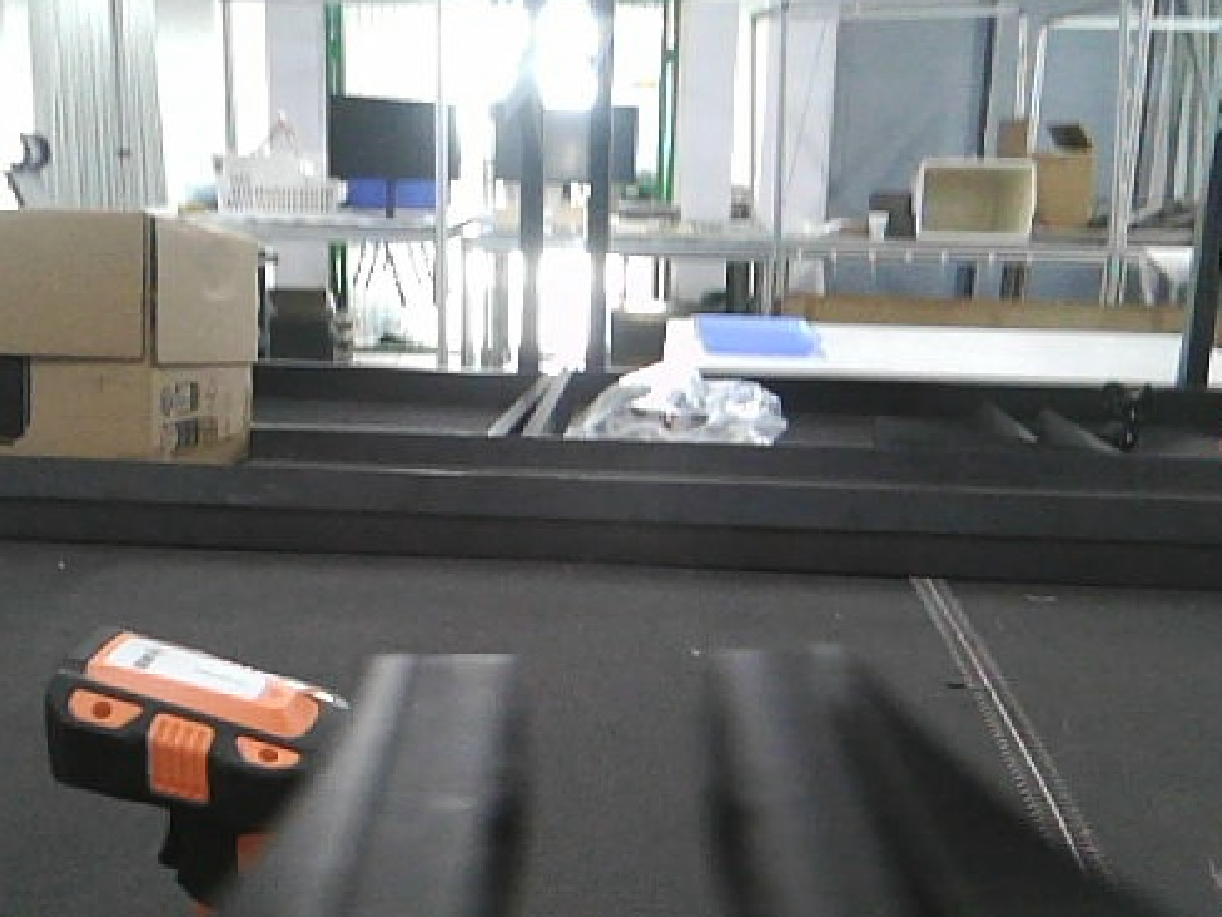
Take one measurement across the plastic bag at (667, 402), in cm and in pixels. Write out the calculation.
Actual size ≈ 27.9 cm
Opposite edges: (595, 401), (780, 406)
Apparent size = sqrt((780 - 595)^2 + (406 - 401)^2) = 185 px
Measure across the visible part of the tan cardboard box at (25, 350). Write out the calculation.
Actual size ≈ 21.6 cm
Opposite edges: (22, 455), (29, 212)
Apparent size = sqrt((29 - 22)^2 + (455 - 212)^2) = 243 px
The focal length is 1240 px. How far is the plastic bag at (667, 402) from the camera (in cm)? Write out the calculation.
Depth = focal length * actual size / apparent size = 1240 * 27.9 / 185 = 187.0 cm
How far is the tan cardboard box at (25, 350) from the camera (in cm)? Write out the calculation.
Depth = focal length * actual size / apparent size = 1240 * 21.6 / 243 = 110.2 cm
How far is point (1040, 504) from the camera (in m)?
1.04
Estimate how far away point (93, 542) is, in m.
1.11
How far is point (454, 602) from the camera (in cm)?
98.9
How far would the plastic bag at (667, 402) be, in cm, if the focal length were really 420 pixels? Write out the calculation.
Depth = focal length * actual size / apparent size = 420 * 27.9 / 185 = 63.3 cm
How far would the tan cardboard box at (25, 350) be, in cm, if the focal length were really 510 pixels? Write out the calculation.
Depth = focal length * actual size / apparent size = 510 * 21.6 / 243 = 45.3 cm
